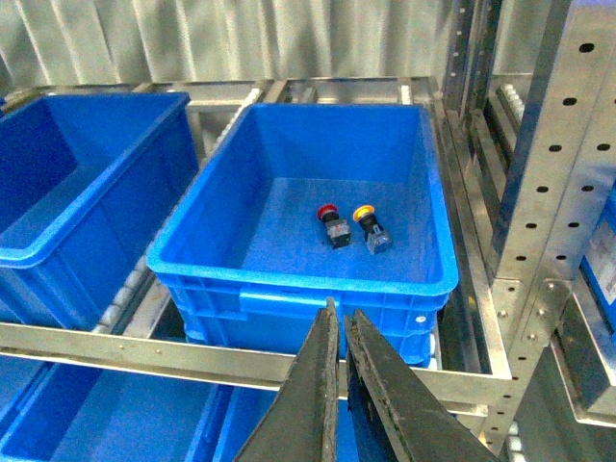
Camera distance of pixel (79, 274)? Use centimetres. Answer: 51.5
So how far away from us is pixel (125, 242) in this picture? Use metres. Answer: 0.617
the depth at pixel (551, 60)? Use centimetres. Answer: 32.7
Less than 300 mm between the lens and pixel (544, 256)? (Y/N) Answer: N.
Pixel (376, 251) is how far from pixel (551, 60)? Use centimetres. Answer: 36.3
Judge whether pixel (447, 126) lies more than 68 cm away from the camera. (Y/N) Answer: Y.
